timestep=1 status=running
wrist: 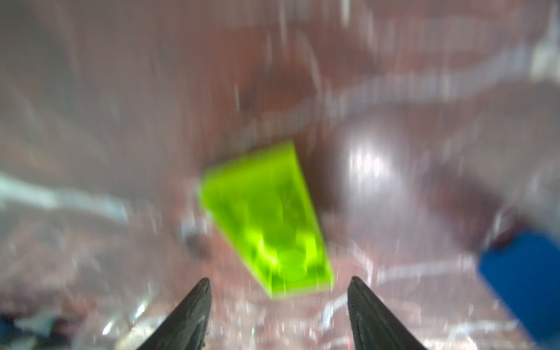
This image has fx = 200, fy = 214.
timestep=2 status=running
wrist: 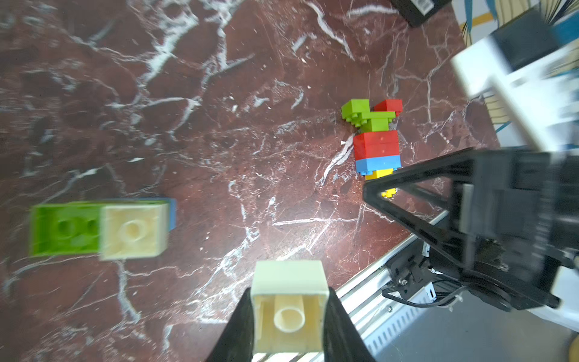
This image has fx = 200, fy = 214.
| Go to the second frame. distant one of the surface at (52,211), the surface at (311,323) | The surface at (52,211) |
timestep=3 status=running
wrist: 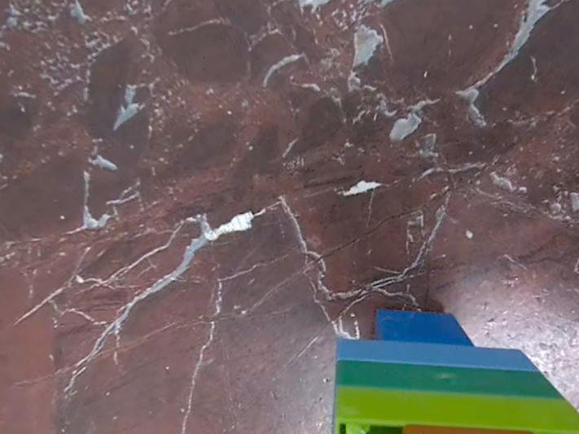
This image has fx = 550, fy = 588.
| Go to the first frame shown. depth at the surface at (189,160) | 71 millimeters |
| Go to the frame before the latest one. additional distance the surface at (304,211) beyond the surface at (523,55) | 192 millimeters |
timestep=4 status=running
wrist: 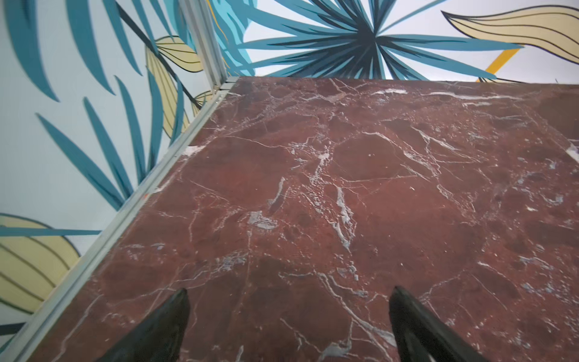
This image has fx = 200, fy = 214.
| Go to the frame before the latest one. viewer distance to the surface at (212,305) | 227 millimeters |
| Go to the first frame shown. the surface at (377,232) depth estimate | 94 millimeters |
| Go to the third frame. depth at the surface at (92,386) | 235 millimeters |
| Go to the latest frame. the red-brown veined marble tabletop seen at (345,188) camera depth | 223 millimeters |
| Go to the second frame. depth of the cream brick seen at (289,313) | 82 millimeters |
